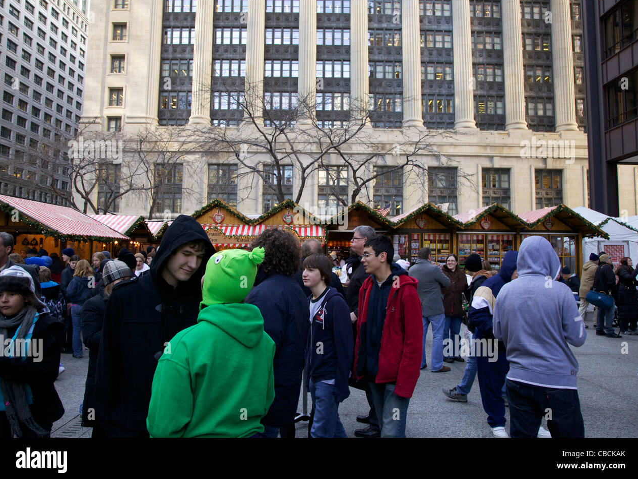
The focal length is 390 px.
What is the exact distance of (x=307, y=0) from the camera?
3613 cm

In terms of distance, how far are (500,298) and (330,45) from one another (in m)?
40.0

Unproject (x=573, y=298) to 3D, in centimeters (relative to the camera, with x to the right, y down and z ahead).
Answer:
(197, 45, 299)

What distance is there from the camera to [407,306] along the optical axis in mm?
3515

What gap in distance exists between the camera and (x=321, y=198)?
36098mm

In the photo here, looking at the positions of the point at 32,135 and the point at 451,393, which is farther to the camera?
the point at 32,135

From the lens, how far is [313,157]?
111ft

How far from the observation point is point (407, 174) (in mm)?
35225

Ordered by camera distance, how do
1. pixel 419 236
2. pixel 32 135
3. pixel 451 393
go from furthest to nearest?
pixel 32 135 → pixel 419 236 → pixel 451 393

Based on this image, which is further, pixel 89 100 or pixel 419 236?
pixel 89 100

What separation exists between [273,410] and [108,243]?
1791 cm

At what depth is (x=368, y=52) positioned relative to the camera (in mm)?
37068

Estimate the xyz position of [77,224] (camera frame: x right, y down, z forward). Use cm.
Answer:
(-869, -54, 1397)

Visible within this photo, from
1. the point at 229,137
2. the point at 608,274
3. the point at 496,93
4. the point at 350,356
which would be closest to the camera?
the point at 350,356

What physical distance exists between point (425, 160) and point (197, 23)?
24.8 meters

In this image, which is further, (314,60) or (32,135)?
(32,135)

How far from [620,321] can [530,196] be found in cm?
2771

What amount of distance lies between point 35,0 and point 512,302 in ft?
341

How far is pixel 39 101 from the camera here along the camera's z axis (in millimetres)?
75765

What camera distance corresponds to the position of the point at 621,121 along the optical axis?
942 inches

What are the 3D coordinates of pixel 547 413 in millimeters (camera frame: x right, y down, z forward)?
(1757, 1338, 2962)

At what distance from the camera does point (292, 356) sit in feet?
9.60

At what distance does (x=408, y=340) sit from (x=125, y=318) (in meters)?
2.31
